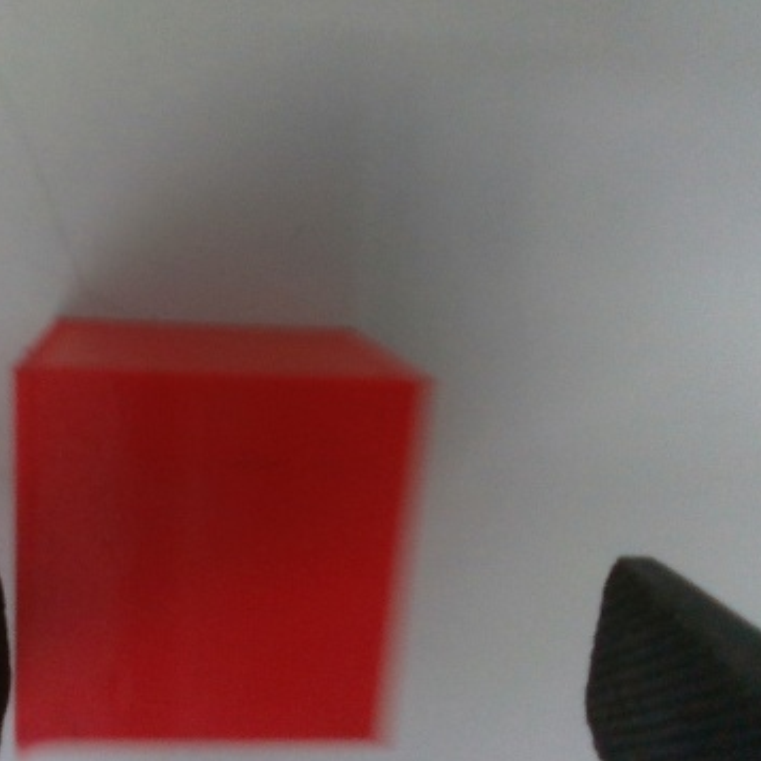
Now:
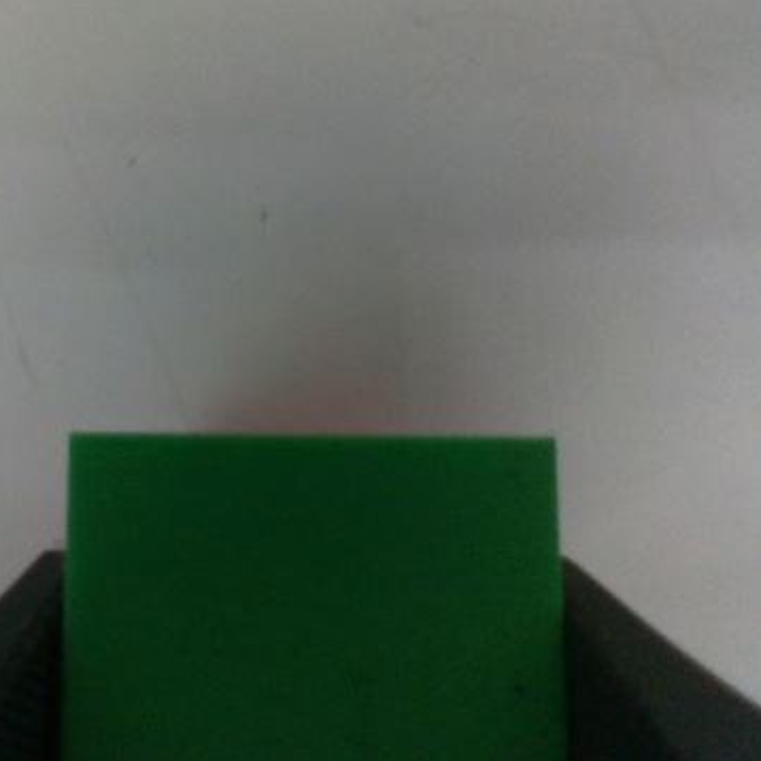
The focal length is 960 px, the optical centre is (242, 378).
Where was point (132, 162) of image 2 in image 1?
out of view
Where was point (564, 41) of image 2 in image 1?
out of view
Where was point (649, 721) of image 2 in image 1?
on the gripper
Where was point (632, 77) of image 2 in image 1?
out of view
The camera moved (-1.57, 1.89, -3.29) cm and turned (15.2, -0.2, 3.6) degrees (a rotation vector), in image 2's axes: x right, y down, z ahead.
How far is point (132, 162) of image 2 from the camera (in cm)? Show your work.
In image 1: out of view, so can't triangulate
Depth ~ 20.1 cm
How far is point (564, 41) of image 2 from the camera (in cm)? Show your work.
In image 1: out of view, so can't triangulate
Depth ~ 21.6 cm
